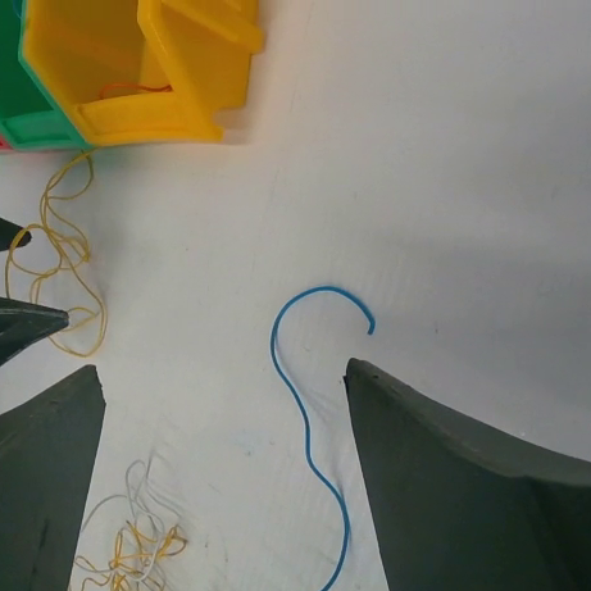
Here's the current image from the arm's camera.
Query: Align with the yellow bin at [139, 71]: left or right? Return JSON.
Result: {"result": "left"}
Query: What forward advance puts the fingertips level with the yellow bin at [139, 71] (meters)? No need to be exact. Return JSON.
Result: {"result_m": 0.25}
